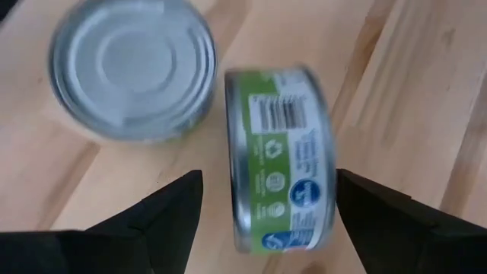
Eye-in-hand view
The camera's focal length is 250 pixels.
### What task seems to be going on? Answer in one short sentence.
The gripper seems to be about to pick up a can with a green and white label.

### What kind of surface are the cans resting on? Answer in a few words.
On a wooden surface

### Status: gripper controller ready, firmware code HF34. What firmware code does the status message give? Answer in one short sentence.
The firmware code is HF34.

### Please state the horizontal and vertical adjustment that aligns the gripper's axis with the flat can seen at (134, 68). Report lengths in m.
Adjust 0.072 metres to the left and 0.044 metres up.

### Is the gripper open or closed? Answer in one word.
Open

